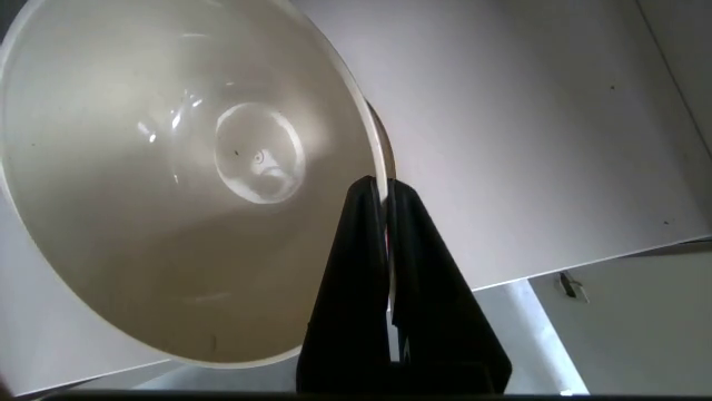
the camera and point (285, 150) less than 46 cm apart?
Yes

